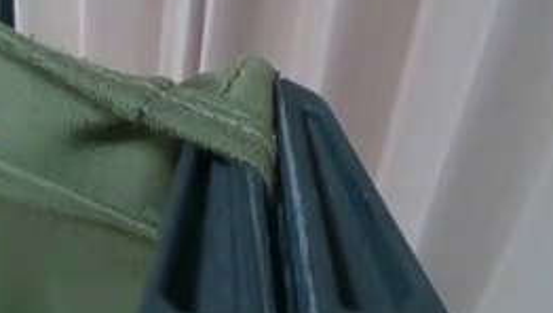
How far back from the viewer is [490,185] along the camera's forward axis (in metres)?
0.882

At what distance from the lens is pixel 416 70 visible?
2.786 ft

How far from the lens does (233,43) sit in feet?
2.996

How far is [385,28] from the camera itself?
0.831 metres

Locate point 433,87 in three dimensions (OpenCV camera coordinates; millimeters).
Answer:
(186, -83, 845)

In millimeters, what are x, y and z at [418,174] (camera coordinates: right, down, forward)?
(182, 22, 919)

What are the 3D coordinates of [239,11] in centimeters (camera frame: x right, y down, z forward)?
(-4.9, -18.7, 88.5)

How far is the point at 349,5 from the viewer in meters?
0.808

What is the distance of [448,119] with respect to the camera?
85.8cm

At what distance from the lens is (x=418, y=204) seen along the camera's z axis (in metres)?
0.946

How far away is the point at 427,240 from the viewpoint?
0.965 m

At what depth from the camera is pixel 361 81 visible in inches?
34.49
